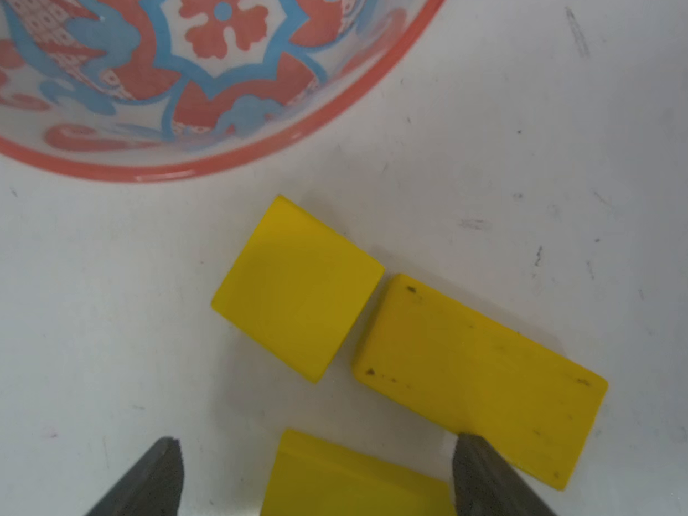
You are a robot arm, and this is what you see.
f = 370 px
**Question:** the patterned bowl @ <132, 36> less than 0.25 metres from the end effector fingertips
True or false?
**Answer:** true

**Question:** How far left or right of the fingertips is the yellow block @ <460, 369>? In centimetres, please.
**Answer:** Around 3.8 centimetres to the right.

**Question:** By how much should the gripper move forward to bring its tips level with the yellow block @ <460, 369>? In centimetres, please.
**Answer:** That'd be 1.1 centimetres.

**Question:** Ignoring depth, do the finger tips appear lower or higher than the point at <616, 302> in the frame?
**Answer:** In the frame, the finger tips appear lower than the point at <616, 302>.

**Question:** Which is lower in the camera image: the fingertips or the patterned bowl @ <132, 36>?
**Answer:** In the camera image, the fingertips appear lower than the patterned bowl @ <132, 36>.

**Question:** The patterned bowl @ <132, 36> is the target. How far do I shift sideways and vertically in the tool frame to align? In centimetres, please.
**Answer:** Move the gripper 5.4 centimetres to the left and 8.9 centimetres up.

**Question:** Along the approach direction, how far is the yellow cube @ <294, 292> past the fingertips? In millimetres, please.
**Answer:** Roughly 13 millimetres ahead of the tips.

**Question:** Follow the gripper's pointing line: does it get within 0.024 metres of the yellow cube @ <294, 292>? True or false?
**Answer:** false

